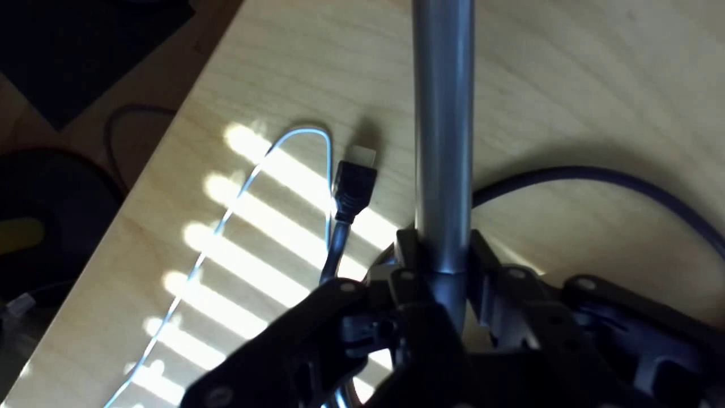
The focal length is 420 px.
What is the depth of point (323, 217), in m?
0.23
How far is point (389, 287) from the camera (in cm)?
12.5
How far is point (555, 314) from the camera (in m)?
0.10
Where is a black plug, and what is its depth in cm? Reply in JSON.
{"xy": [355, 174], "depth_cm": 21.6}
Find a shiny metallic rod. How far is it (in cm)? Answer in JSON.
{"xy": [442, 16], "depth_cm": 13.0}
